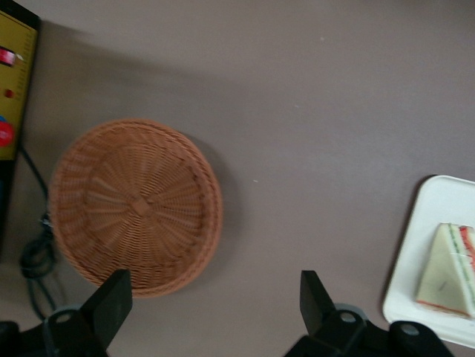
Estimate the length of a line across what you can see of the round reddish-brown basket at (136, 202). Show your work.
Real span ~ 29.2 cm
Opposite edges: (52, 180), (220, 232)
Span in pixels = sqrt((220 - 52)**2 + (232 - 180)**2) = 176 px
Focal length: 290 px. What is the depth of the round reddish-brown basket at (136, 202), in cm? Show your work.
Distance = focal length * real span / span in pixels = 290 * 29.2 / 176 = 48.1 cm
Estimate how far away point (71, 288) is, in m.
0.55
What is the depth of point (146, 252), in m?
0.51
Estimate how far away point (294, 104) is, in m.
0.48
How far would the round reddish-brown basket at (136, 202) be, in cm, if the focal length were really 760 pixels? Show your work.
Distance = focal length * real span / span in pixels = 760 * 29.2 / 176 = 126.1 cm
